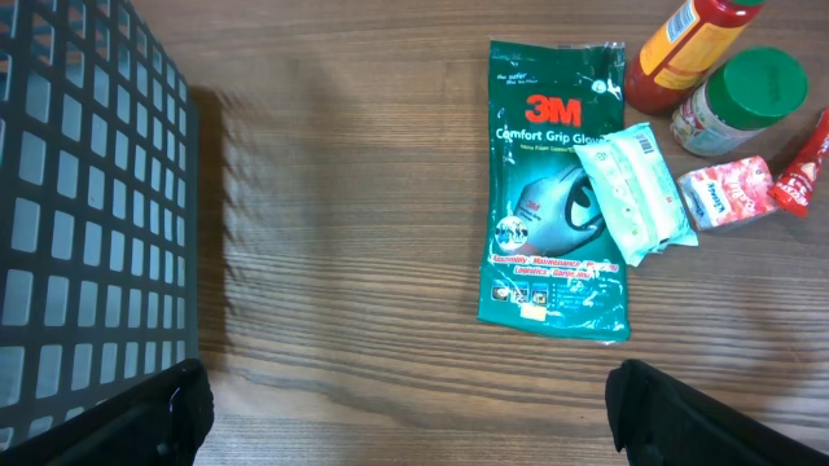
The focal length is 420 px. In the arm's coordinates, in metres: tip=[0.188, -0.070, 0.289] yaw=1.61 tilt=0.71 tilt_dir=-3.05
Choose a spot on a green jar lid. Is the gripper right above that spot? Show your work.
Green jar lid: pixel (758, 84)
Spot straight below the gripper: (426, 352)
Error right in the picture ≈ 0.275 m
Error up in the picture ≈ 0.217 m
Picture right, in the arm's axes = (cos(yaw), sin(yaw)) = (cos(1.61), sin(1.61)) = (-0.039, 0.999)
Picture up, in the arm's axes = (-sin(yaw), cos(yaw)) = (-0.999, -0.039)
Move = error right * picture right + error up * picture up = 0.275 * (-0.039, 0.999) + 0.217 * (-0.999, -0.039) = (-0.228, 0.266) m
New position = tip + move = (0.188, -0.070) + (-0.228, 0.266) = (-0.040, 0.196) m
Distance to move = sqrt((-0.228)^2 + 0.266^2) = 0.350 m
Lined up (within 0.02 m)? 0.350 >= 0.02, so no
